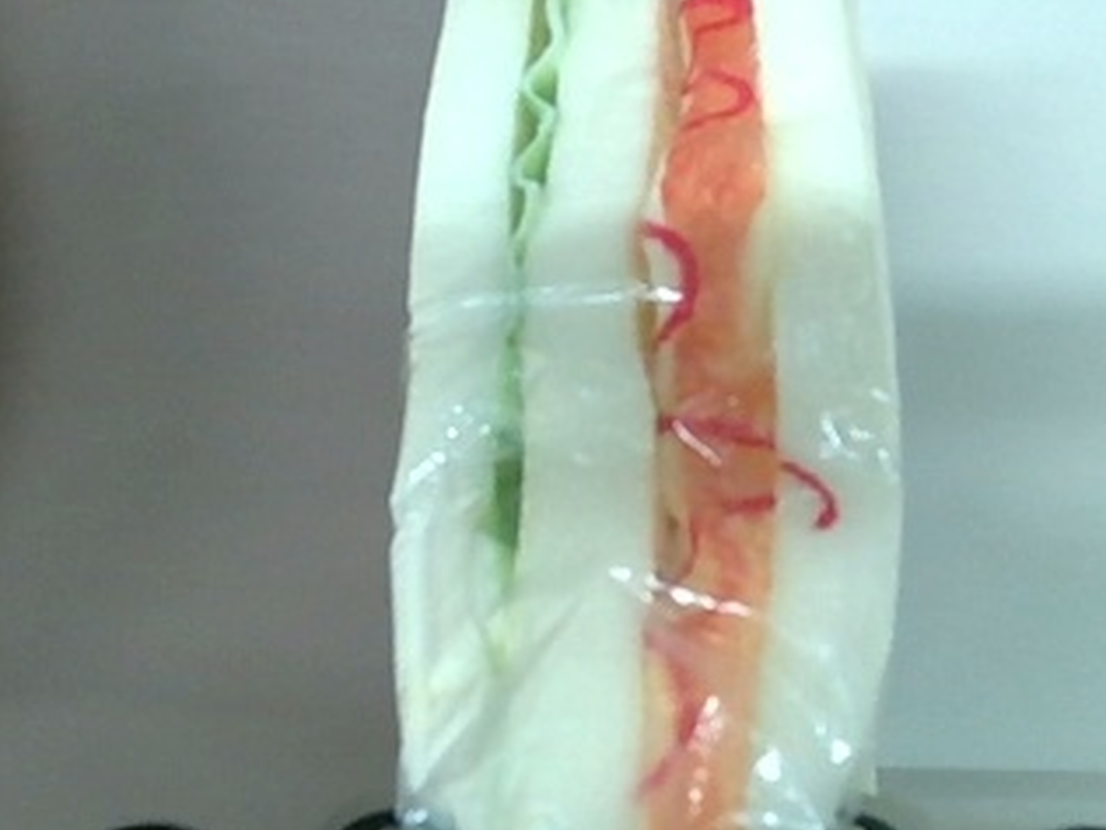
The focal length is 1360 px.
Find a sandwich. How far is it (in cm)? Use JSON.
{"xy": [645, 530], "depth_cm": 11.7}
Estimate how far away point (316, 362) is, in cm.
32.1
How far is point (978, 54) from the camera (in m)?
0.302
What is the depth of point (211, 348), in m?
0.320
